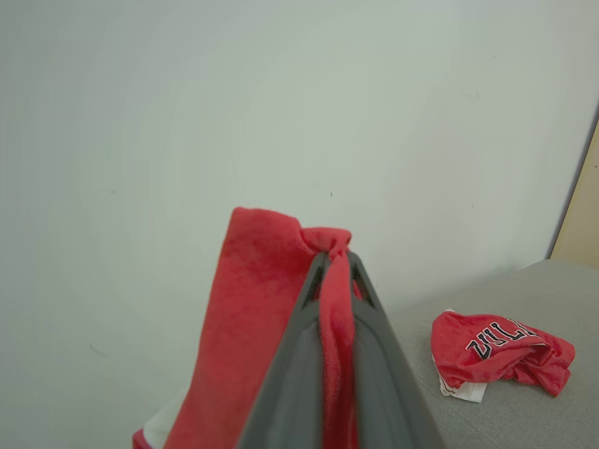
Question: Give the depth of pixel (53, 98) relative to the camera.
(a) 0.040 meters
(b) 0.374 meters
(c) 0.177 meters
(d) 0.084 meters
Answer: (b) 0.374 meters

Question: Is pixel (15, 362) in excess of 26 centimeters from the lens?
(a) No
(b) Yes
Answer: (b) Yes

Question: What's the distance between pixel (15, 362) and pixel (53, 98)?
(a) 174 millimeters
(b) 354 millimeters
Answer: (b) 354 millimeters

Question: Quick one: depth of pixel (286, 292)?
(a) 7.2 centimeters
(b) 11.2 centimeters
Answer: (b) 11.2 centimeters

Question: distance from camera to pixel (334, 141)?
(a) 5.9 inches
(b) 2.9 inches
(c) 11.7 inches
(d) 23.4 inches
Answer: (d) 23.4 inches

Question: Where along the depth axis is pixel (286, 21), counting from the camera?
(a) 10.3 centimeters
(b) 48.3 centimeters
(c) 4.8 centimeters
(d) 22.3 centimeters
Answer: (b) 48.3 centimeters

